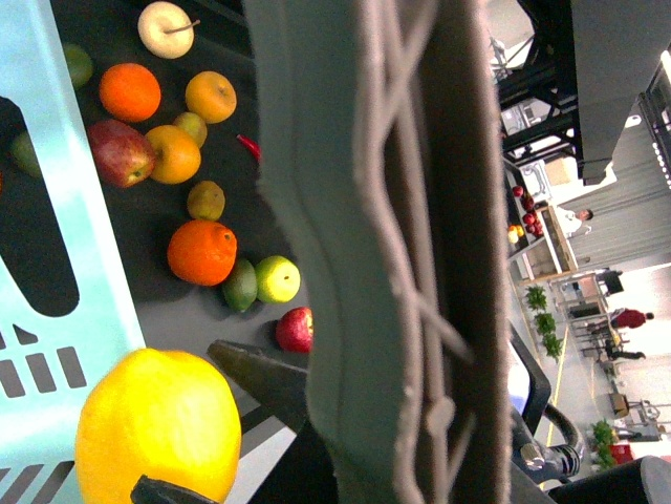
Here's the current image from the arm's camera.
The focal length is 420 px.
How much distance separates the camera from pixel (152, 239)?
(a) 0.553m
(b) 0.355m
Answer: a
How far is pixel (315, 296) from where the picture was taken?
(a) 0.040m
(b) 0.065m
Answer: b
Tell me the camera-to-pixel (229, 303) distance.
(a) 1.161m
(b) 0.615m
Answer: b
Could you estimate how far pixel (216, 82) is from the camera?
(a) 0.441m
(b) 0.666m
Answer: b
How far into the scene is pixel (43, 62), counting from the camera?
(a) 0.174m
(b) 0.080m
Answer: a
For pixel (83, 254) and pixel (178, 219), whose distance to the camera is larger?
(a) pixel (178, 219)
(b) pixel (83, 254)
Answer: a
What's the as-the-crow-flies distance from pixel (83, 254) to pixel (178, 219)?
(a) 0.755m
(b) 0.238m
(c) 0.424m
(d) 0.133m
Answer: c
